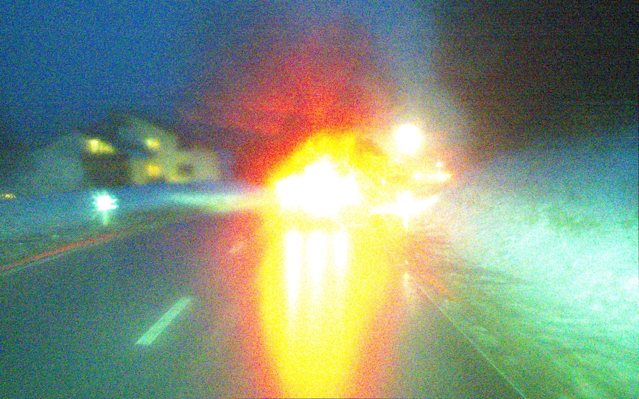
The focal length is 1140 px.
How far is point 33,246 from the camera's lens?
67.7ft

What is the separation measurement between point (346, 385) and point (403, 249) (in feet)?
75.8

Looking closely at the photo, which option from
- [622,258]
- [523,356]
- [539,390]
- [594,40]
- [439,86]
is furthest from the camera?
[439,86]

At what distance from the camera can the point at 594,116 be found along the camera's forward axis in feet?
82.6

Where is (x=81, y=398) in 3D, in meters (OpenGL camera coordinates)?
(-1.62, -1.39, -7.84)

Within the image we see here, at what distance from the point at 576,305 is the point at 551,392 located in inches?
183

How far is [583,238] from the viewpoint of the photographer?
53.2ft

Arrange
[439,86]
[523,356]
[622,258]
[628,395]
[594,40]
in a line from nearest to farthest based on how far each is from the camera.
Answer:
[628,395] < [523,356] < [622,258] < [594,40] < [439,86]

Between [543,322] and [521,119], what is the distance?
22911 millimetres

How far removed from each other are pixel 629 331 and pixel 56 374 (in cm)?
520

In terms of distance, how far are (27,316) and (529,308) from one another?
5.35 meters

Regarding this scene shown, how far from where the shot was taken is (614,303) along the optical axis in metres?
11.8

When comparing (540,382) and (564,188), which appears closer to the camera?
(540,382)

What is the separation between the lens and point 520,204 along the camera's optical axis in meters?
24.1

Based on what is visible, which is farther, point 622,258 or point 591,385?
point 622,258

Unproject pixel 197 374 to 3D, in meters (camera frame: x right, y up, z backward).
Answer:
(-0.93, -1.38, -8.80)

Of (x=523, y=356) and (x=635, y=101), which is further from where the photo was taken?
(x=635, y=101)

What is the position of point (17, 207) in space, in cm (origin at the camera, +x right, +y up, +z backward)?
(-870, -34, -3308)

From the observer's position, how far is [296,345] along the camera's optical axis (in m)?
10.2

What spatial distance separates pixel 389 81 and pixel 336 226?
14.4 ft

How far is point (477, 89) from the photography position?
30.8 metres

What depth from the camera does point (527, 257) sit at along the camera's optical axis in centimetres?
1876

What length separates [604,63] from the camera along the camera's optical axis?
2659 centimetres
